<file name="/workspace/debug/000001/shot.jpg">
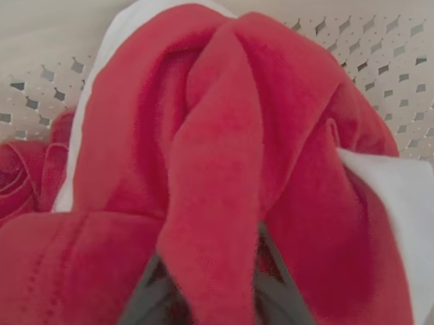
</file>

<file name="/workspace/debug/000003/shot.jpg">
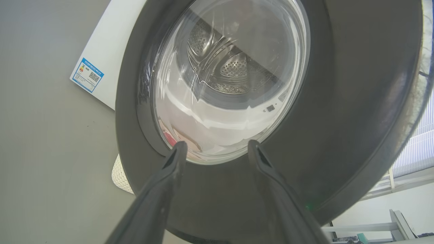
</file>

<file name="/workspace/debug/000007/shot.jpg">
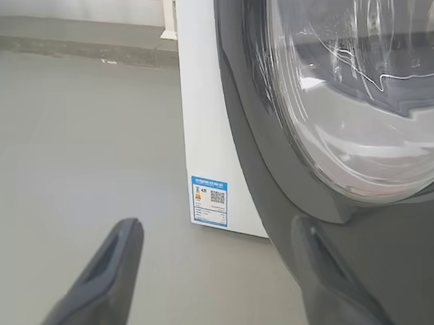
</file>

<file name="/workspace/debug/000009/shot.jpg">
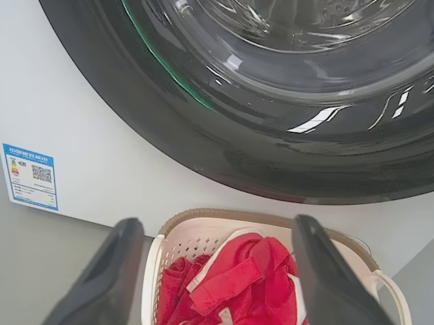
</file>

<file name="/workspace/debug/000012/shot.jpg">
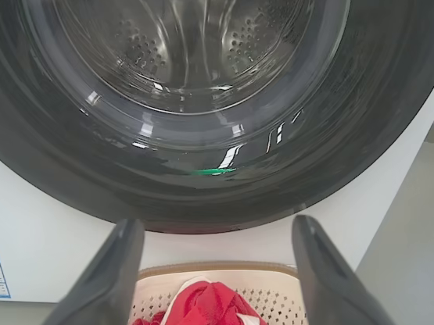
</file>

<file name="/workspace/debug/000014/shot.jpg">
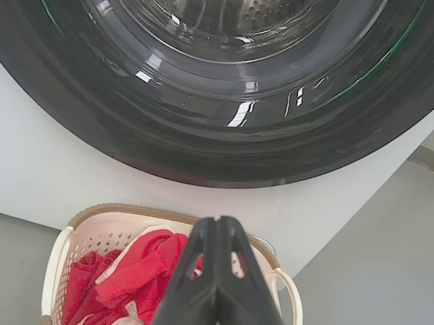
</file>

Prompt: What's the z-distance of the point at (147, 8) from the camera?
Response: Roughly 396 millimetres.

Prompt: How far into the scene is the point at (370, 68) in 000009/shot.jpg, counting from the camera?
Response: About 372 millimetres.

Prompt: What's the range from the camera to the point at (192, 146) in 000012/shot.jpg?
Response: The depth is 434 millimetres.

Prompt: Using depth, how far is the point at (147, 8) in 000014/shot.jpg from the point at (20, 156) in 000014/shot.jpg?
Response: About 244 millimetres apart.

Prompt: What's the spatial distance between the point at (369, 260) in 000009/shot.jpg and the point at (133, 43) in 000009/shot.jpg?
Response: It's about 377 millimetres.

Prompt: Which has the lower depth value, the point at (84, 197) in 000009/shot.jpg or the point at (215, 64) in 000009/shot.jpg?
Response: The point at (215, 64) in 000009/shot.jpg is nearer.

